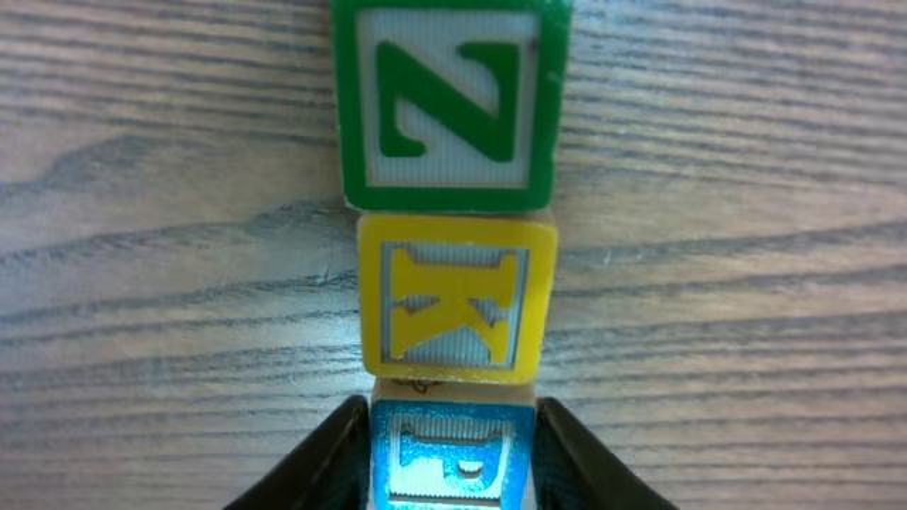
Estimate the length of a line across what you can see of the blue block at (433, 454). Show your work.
Physical size ≈ 3.0 cm
Edge pixels: (372, 454), (530, 454)
Apparent size = 530 - 372 = 158 px
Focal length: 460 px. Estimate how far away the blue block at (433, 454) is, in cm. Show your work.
Distance = focal length * physical size / apparent size = 460 * 3.0 / 158 = 8.7 cm
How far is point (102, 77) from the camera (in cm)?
8.8
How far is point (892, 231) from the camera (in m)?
0.099
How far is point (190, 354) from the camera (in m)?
0.114
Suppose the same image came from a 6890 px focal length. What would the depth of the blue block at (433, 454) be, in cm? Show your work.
Distance = focal length * physical size / apparent size = 6890 * 3.0 / 158 = 130.8 cm
